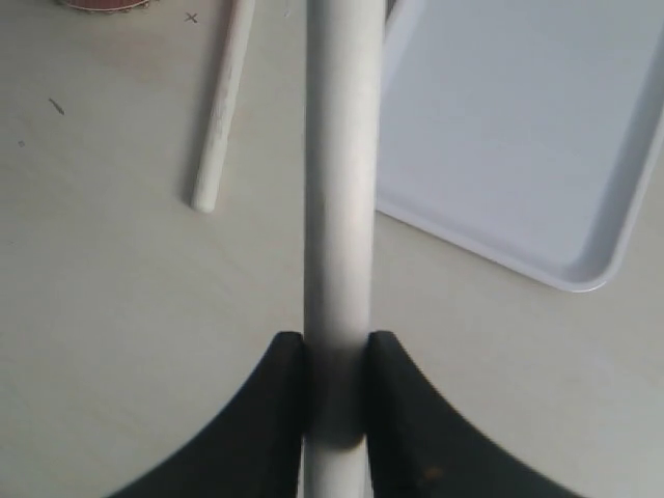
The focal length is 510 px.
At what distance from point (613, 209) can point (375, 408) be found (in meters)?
0.299

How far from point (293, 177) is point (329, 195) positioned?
24.1 cm

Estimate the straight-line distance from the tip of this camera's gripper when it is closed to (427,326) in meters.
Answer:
0.211

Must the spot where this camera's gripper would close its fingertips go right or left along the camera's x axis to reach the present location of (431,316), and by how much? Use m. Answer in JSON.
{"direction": "right", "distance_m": 0.062}

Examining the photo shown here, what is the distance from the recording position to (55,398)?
30.5 centimetres

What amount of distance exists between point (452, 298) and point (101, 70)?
27.4 cm

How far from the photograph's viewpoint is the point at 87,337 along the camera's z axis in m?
0.312

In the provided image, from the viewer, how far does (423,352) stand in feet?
1.043

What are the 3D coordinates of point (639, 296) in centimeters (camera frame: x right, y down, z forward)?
(19.7, 4.3, 32.9)

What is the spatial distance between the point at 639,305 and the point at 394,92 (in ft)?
0.682

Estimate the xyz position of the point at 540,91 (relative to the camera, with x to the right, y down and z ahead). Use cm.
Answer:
(14.1, -9.2, 34.7)

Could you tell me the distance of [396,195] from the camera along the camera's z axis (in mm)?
332

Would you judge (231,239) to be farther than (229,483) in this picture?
Yes

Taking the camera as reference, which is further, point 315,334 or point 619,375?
point 619,375

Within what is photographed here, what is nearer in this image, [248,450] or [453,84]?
[248,450]

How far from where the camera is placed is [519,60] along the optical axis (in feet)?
1.150

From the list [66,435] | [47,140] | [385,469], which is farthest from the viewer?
[47,140]

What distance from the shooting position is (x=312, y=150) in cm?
9.7

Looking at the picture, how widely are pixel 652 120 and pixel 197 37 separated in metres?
0.310

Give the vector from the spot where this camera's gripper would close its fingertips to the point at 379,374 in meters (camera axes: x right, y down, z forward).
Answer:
(0.008, -0.007, -0.025)

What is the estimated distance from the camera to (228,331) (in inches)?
12.44

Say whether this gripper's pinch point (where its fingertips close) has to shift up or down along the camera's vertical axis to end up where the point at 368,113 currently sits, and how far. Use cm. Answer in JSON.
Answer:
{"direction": "up", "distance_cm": 5.5}

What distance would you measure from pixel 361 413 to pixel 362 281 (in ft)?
0.093

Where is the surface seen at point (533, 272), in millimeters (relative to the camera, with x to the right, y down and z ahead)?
(129, 27, 325)

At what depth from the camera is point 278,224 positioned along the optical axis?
0.329 meters

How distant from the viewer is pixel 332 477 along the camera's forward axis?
0.348ft

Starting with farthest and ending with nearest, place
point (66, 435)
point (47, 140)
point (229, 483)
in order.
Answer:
point (47, 140)
point (66, 435)
point (229, 483)
